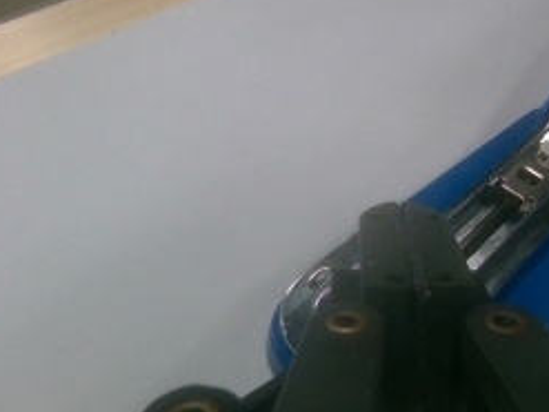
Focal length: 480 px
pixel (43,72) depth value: 9.2 inches
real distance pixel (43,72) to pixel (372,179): 6.2 inches
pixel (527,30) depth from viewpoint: 8.6 inches
